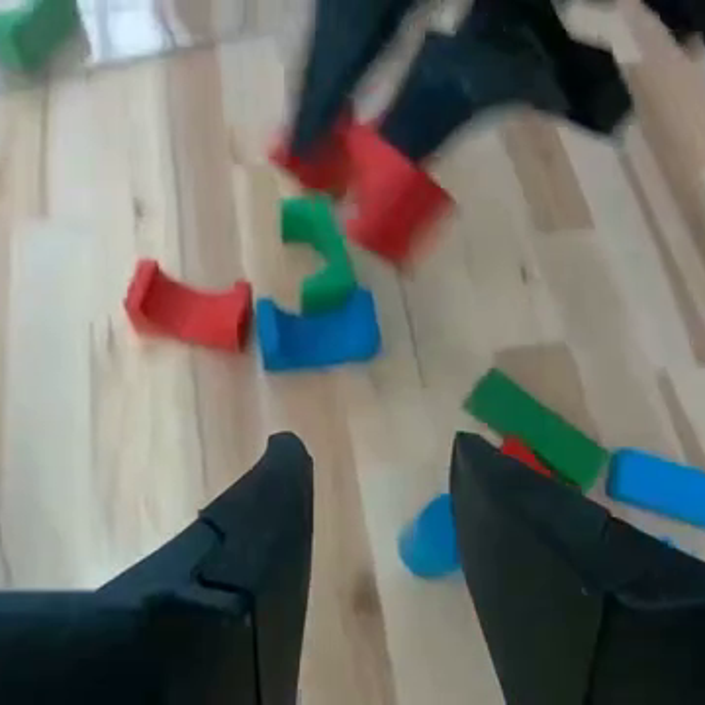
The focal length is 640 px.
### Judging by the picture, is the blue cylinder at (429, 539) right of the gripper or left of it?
right

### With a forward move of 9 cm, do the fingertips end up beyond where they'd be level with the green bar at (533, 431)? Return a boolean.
false

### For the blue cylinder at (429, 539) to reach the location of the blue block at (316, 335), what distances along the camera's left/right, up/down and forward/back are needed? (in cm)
5.1 left, 9.2 up, 6.0 forward

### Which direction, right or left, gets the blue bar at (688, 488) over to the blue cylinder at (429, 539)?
left

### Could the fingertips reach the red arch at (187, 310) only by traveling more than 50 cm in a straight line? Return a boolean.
false

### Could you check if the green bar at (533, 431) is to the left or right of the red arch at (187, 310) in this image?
right

